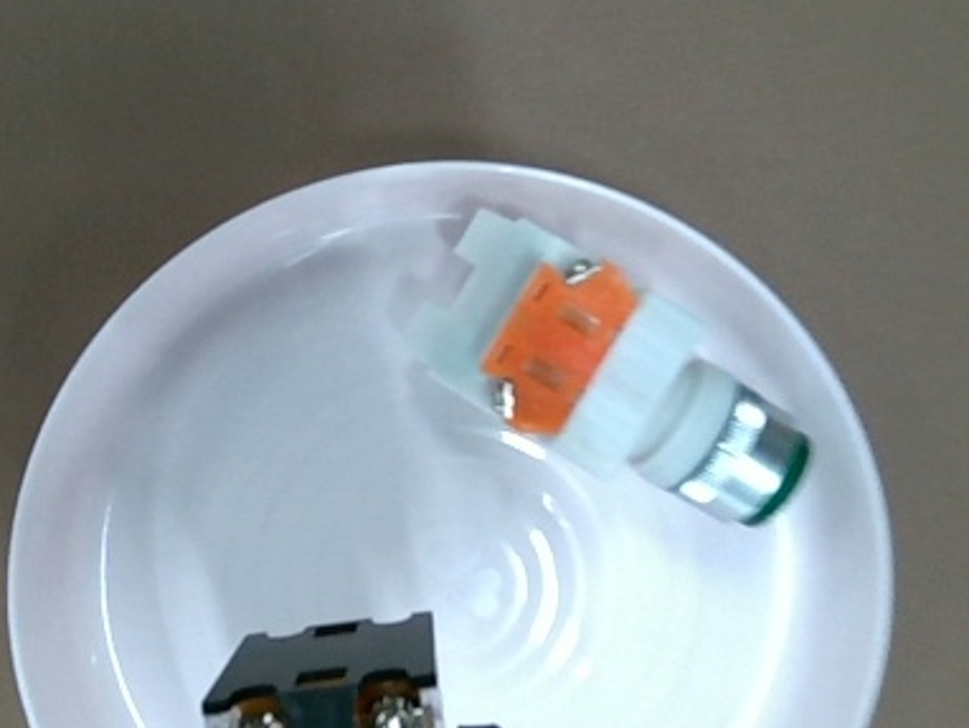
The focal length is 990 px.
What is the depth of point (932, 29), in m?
0.21
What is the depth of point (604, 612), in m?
0.22
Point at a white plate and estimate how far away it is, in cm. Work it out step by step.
Location: (252, 465)
Edges: (27, 477), (889, 547)
Apparent size = sqrt((889 - 27)^2 + (547 - 477)^2) = 865 px
True size ≈ 17.9 cm
Depth = focal length * true size / apparent size = 990 * 17.9 / 865 = 20.5 cm
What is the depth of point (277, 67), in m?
0.21
